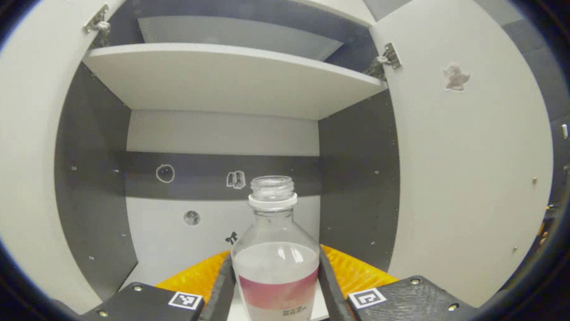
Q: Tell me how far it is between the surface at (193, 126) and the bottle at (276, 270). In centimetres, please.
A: 40.1 cm
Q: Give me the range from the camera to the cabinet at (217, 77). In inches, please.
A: 11.2 in
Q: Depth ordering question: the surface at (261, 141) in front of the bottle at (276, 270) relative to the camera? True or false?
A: false
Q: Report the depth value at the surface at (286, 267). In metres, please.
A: 0.109 m
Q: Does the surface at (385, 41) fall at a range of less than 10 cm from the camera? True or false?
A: false
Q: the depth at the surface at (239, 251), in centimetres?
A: 12.0 cm
